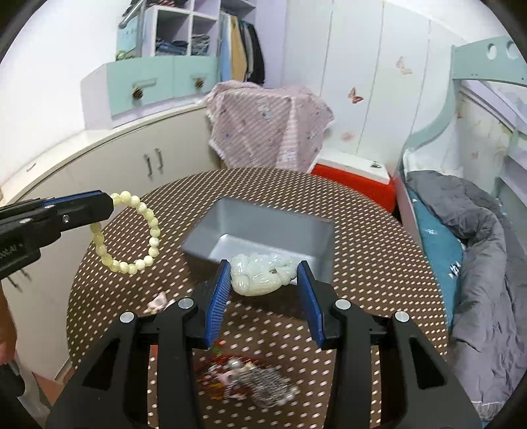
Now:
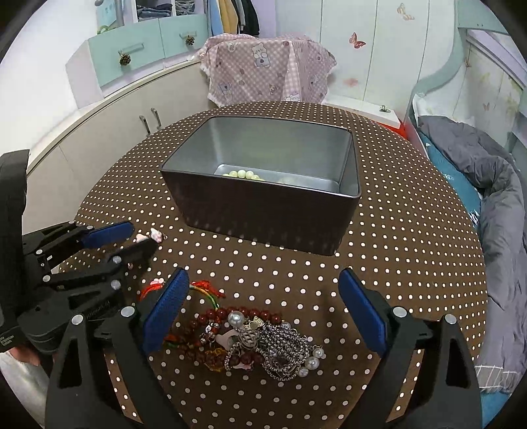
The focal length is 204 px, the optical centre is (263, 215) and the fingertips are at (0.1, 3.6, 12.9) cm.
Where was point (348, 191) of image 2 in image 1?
[327, 267]
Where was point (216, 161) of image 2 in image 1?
[219, 232]
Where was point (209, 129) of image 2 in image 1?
[218, 210]
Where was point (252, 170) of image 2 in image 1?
[249, 247]
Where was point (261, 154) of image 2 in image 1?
[258, 231]
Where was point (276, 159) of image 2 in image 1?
[270, 237]
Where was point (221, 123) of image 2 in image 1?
[228, 206]
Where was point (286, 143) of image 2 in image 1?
[280, 228]
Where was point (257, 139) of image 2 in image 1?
[257, 222]
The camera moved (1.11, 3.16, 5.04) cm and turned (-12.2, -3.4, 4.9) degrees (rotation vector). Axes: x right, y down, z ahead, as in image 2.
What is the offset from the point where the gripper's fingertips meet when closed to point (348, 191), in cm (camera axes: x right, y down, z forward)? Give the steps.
Match in image 1: (327, 267)
Lens distortion: too large to triangulate
Depth ~ 14.5 cm
Right of the camera ~ 6.5 cm
Down from the camera ~ -1.8 cm
From the fingertips = (right, down, depth) - fingertips = (6.5, -1.8, 14.5) - (0.1, 3.6, 12.9) = (6.4, -5.4, 1.6) cm
If I closed now, would that point be between the fingertips? no
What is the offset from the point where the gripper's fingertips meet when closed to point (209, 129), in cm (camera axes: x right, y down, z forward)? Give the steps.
Match in image 1: (218, 210)
Lens distortion: too large to triangulate
Depth ~ 19.2 cm
Right of the camera ~ -5.5 cm
Down from the camera ~ -8.8 cm
From the fingertips = (right, down, depth) - fingertips = (-5.5, -8.8, 19.2) - (0.1, 3.6, 12.9) = (-5.6, -12.4, 6.3) cm
If I closed now, would that point be between the fingertips? no
